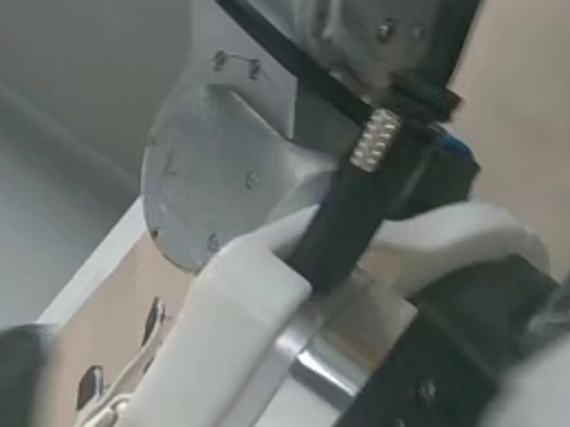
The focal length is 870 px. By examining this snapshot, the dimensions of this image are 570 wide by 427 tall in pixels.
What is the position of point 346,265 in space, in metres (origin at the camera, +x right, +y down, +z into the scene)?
(0.011, 0.009, 0.151)

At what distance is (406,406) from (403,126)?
52mm

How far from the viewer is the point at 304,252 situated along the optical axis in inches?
5.86

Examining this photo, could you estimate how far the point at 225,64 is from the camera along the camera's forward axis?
22.7 cm

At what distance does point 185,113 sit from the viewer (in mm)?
231

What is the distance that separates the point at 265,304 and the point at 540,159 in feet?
0.702

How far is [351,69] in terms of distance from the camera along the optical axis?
0.216 m

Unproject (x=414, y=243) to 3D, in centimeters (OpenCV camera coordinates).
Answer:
(2.5, 0.6, 16.8)

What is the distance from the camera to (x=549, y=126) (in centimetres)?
34.3

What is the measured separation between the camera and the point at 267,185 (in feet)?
0.678

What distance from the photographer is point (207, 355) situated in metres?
0.148

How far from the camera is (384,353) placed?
0.159 metres

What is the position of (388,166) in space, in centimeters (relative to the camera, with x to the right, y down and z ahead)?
(1.7, -0.8, 14.8)

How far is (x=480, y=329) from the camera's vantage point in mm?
164
